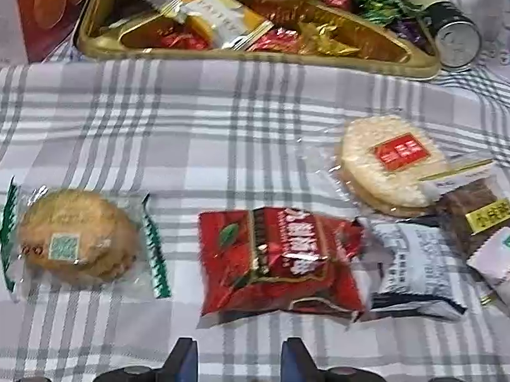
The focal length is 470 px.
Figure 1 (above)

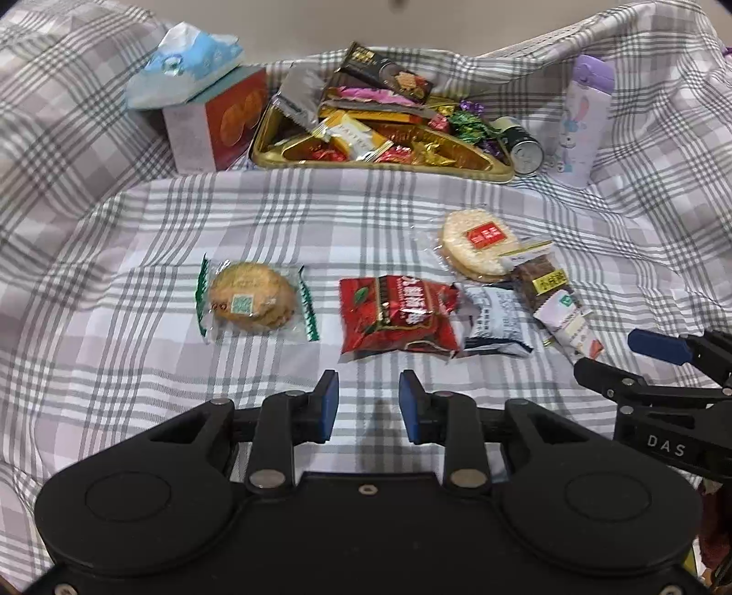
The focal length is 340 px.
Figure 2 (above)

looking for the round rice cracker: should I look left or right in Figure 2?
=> Right.
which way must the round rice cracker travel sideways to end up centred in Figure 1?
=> Left.
